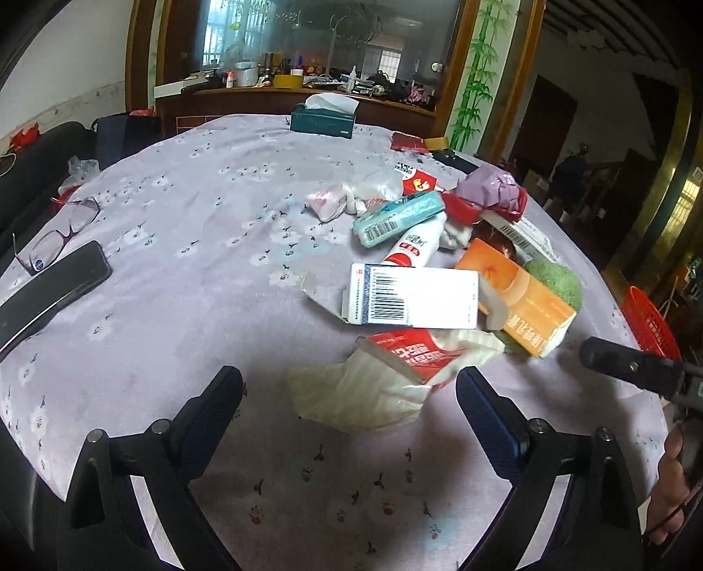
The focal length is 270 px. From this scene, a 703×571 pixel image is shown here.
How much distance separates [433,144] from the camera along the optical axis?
0.581 metres

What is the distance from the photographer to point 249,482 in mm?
97

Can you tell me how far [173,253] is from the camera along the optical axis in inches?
7.93

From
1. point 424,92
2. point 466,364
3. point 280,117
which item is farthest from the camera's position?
point 424,92

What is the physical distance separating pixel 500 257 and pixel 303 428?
0.183m

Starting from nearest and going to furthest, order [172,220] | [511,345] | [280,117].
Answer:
[511,345] → [172,220] → [280,117]

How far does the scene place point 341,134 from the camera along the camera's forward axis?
1.773ft

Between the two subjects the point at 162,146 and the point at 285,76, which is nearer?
the point at 162,146

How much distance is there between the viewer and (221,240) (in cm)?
22.3

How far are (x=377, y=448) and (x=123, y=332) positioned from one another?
0.591 feet

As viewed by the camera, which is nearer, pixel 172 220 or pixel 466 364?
pixel 466 364

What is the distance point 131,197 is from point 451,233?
0.398 metres

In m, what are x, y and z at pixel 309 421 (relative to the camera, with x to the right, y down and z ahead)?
(-0.021, 0.067, 0.128)

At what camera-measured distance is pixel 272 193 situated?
299 millimetres

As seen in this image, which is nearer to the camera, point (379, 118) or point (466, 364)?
point (466, 364)

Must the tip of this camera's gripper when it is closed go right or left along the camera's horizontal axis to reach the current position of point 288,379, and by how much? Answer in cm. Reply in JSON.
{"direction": "left", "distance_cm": 3.4}

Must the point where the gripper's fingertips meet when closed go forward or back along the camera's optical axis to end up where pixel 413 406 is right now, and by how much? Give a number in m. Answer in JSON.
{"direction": "back", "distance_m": 0.025}

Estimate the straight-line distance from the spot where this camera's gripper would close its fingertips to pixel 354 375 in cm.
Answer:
1.1

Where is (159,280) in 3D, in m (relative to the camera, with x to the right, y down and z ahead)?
(-0.152, -0.009, 0.177)

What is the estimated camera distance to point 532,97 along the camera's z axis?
278.4 cm

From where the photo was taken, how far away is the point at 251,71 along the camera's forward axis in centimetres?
74.1

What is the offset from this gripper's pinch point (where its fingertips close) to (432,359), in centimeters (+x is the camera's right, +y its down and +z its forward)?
(4.2, -0.1, -0.1)

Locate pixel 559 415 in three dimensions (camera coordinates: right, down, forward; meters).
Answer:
(0.159, 0.094, 0.142)

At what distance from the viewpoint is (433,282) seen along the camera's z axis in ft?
0.497

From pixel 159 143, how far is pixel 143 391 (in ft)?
1.819

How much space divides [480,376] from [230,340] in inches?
5.48

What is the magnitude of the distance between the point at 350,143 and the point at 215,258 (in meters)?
0.442
